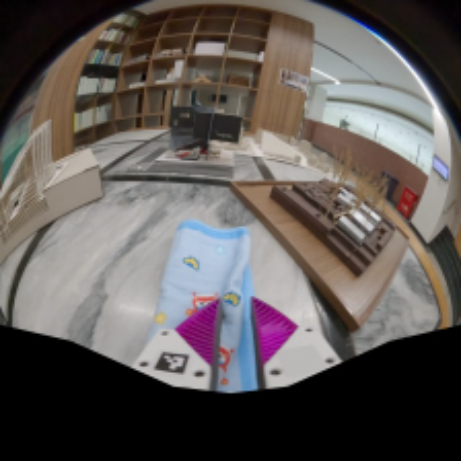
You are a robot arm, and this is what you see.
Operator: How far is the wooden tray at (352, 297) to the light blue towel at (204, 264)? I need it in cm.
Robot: 24.5 cm.
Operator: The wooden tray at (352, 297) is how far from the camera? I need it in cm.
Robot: 22.8 cm.
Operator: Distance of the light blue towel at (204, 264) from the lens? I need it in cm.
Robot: 24.5 cm.
